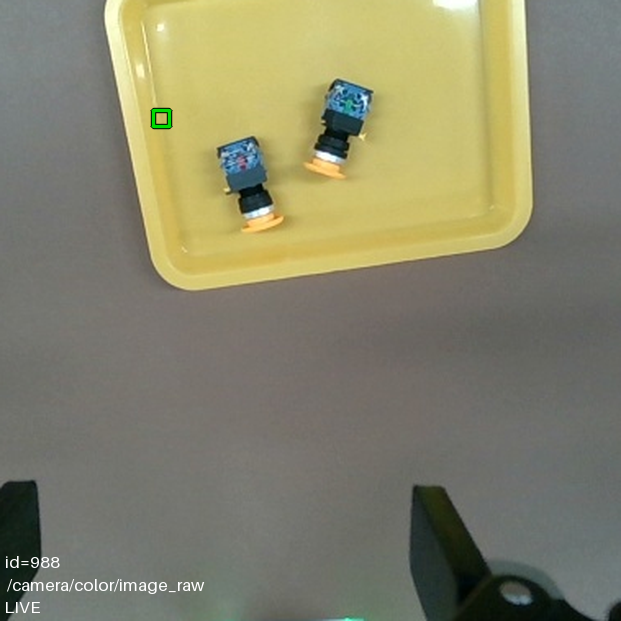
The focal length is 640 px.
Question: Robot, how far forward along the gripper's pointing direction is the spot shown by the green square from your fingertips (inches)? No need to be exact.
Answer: 16 in

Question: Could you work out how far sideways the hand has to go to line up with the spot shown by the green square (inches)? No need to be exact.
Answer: left: 3 in

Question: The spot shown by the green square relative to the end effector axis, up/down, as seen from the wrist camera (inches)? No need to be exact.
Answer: up: 6 in

